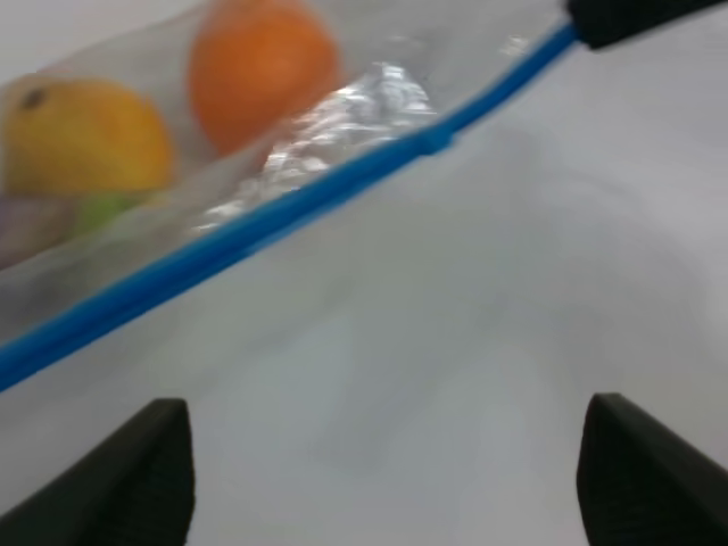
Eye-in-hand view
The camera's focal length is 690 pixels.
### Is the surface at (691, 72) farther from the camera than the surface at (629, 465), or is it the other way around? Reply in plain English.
Seen from the camera, of the surface at (691, 72) and the surface at (629, 465) the further one is the surface at (691, 72).

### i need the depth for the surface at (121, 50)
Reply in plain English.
As far as I can tell, the surface at (121, 50) is 40.6 cm from the camera.

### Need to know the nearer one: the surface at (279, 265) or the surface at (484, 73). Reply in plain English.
Weighing the surface at (279, 265) against the surface at (484, 73) for camera distance, the nearer is the surface at (279, 265).

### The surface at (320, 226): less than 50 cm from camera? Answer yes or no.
yes

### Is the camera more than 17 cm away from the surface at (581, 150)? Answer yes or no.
yes

